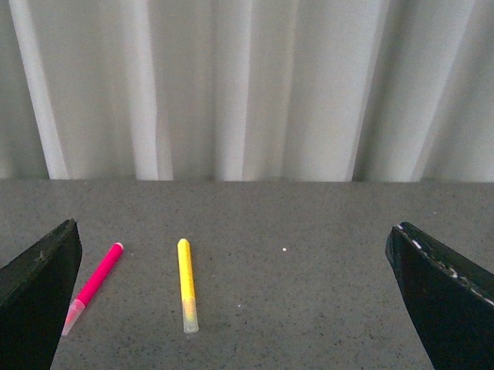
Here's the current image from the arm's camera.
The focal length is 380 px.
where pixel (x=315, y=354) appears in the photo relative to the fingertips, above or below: below
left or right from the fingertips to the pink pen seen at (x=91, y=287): left
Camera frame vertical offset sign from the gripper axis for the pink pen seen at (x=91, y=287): down
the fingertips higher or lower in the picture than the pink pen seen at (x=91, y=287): higher
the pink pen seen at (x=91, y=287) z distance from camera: 43.6 cm
